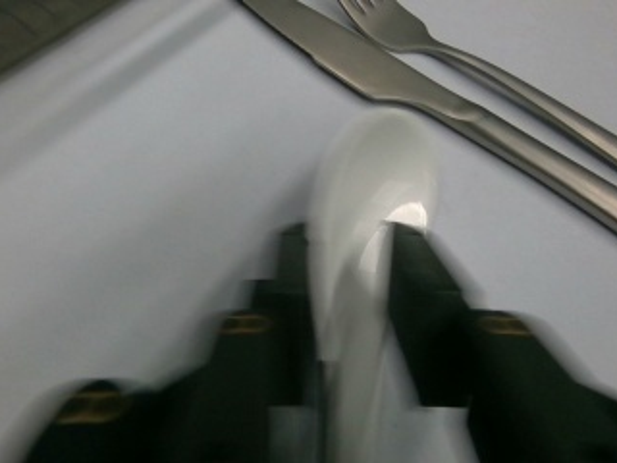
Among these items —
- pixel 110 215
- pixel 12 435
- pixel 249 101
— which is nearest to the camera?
pixel 12 435

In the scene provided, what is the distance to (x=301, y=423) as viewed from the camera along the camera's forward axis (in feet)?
0.276

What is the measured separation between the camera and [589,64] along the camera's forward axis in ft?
0.540

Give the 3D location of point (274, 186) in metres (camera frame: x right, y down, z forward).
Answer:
(-0.011, -0.014, 0.132)

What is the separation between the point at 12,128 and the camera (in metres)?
0.134

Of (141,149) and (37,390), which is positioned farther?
(141,149)

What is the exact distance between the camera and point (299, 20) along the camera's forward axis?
0.518ft

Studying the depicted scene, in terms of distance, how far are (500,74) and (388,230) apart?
0.095 metres

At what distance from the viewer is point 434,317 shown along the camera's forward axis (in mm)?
72

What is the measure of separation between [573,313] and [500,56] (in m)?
0.102

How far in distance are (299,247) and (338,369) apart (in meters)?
0.027

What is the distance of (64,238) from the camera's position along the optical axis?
0.120 meters

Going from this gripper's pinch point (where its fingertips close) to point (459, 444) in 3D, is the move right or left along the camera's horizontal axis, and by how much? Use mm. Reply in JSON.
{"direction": "right", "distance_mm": 22}

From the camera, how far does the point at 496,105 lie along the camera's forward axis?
152 mm

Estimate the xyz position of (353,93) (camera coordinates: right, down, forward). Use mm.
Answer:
(16, -49, 150)

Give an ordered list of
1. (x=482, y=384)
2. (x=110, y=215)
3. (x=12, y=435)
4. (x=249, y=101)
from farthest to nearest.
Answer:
(x=249, y=101) > (x=110, y=215) > (x=12, y=435) > (x=482, y=384)

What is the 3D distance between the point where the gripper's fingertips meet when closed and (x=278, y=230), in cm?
2.4

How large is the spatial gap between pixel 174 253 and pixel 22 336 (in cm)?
4.3

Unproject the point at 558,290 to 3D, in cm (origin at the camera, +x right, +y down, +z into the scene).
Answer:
(7.4, 1.8, 12.3)

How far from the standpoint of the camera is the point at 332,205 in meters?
0.105

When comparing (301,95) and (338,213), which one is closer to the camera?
(338,213)

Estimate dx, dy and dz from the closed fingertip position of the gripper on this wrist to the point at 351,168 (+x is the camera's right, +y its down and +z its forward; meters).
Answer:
(0.001, -0.025, 0.000)

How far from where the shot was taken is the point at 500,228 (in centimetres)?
13.1

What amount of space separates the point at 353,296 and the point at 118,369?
0.063 metres

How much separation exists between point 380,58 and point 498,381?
0.128 meters

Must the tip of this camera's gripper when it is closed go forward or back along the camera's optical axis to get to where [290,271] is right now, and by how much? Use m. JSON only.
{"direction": "back", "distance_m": 0.031}

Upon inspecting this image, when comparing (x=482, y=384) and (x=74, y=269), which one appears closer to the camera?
(x=482, y=384)
